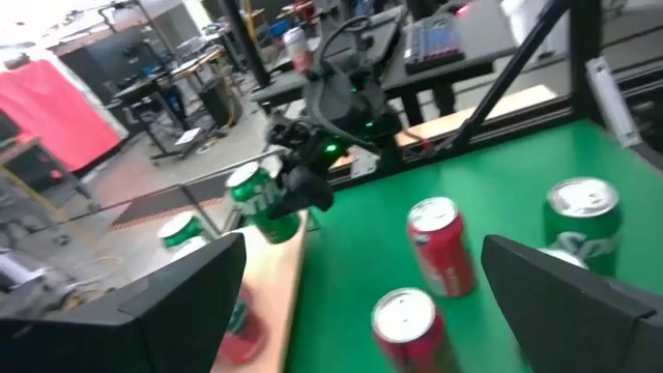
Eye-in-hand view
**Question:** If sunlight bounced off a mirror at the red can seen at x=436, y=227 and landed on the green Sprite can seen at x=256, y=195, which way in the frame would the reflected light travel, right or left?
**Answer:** Left.

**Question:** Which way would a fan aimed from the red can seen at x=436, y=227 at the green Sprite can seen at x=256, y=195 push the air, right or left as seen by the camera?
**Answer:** Left.

